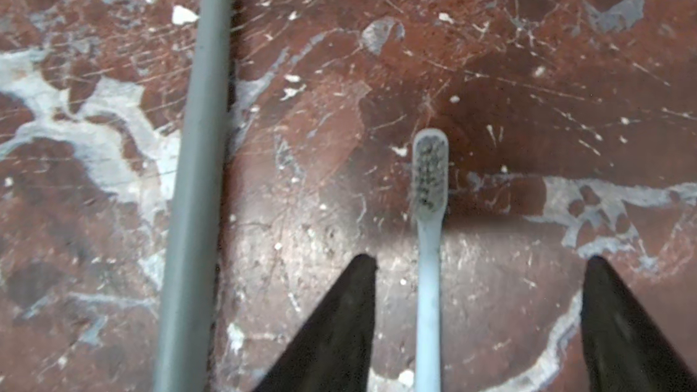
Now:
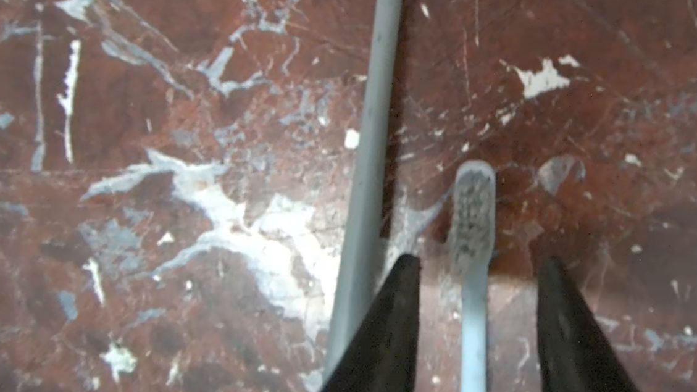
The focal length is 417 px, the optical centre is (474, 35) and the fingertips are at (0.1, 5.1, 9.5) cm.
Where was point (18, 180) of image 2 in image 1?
out of view
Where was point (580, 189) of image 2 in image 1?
[401, 48]
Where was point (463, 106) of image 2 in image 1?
out of view
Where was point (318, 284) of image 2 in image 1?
[153, 164]
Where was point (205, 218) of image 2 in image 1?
[24, 109]
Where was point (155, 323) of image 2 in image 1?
out of view
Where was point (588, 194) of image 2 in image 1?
[409, 51]
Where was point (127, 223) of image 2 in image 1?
out of view
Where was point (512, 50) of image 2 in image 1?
out of view
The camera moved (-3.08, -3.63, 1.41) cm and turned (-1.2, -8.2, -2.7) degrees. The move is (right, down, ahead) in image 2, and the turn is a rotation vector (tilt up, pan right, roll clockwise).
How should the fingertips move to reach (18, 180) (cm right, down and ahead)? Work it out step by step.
In image 1: out of view, so can't triangulate
Depth ≈ 11.7 cm
Right of the camera ≈ -12.8 cm
Down from the camera ≈ 3.8 cm
From the fingertips = (right, down, depth) - fingertips = (-12.8, 3.8, 11.7) - (0.1, 5.1, 9.5) = (-12.9, -1.3, 2.2) cm
Would the fingertips close on that exact spot? no
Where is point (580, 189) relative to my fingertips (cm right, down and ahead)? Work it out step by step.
In image 1: (401, 48)
Lens distortion: small
With the camera's turn undone = (401, 48) rotated by (1.2, 8.2, 2.7) degrees = (461, 37)
Disparity in y = 37 - 189 = -152 px
Pixels from centre = 37 - 35 = 2 px
Depth = (focal length * move down - pixels from centre * move ahead) / disparity = (417 * (-3.63) - 2 * 1.41) / (-152) = (-1513.71 - 2.82) / (-152) = -1516.53 / (-152) = 10.0 cm
Right of the camera ≈ 2.5 cm
Down from the camera ≈ 3.4 cm
From the fingertips = (right, down, depth) - fingertips = (2.5, 3.4, 10.0) - (0.1, 5.1, 9.5) = (2.4, -1.7, 0.5) cm
Would the fingertips close on that exact spot? maybe
